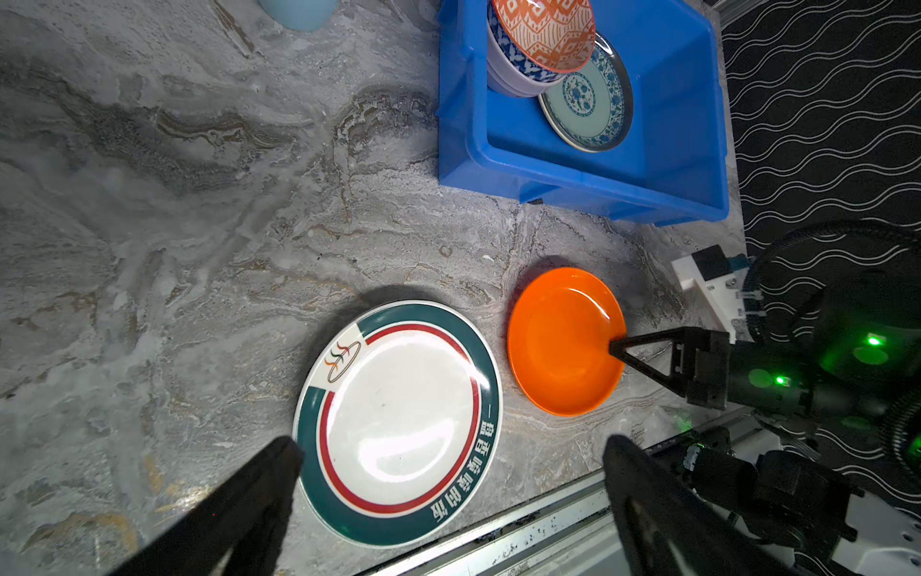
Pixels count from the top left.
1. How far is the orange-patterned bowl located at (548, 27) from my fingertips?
Approximately 38.9 centimetres.
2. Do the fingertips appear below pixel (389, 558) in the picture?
No.
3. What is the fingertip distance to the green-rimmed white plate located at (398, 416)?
Approximately 20.1 centimetres.
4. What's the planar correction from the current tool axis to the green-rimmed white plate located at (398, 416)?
4.5 centimetres to the left and 14.3 centimetres down.
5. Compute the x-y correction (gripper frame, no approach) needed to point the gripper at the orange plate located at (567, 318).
13.9 centimetres to the right and 13.1 centimetres down.
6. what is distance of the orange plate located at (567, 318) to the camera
Approximately 38.0 centimetres.
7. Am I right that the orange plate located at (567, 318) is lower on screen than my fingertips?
No.
